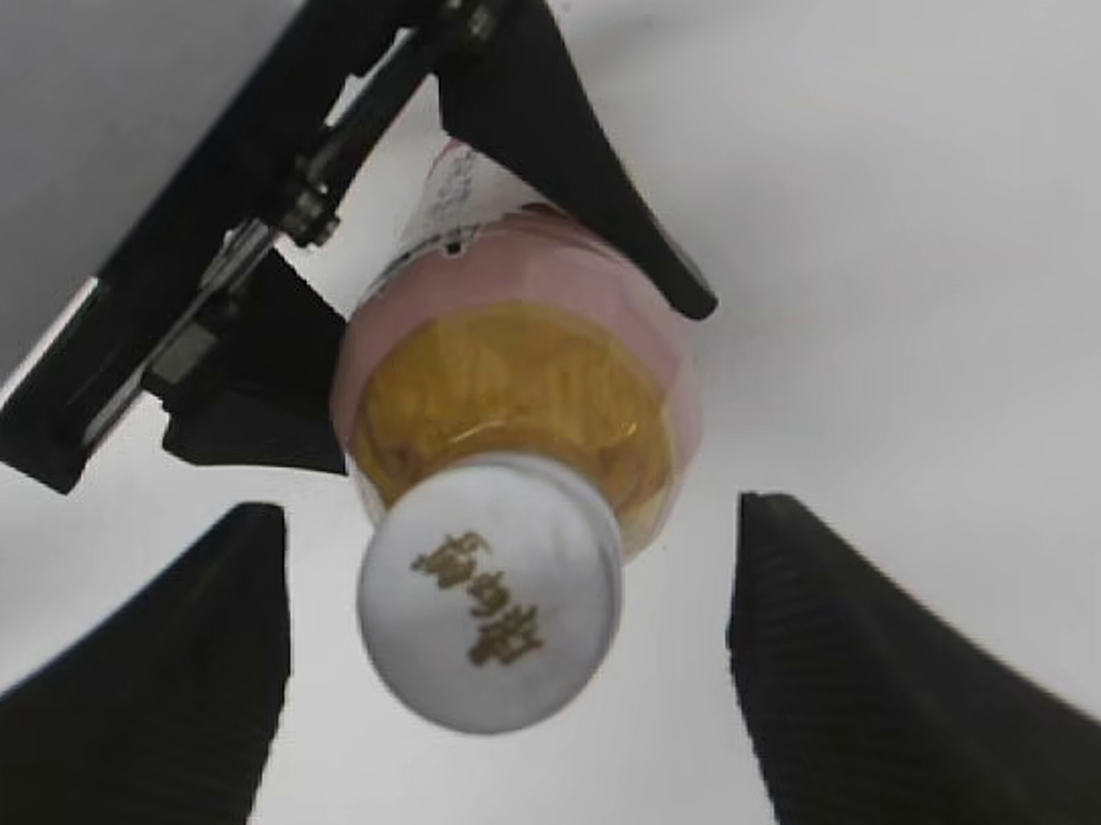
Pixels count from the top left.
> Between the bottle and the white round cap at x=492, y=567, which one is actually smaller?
The white round cap.
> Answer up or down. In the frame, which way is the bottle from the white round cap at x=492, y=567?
Up.
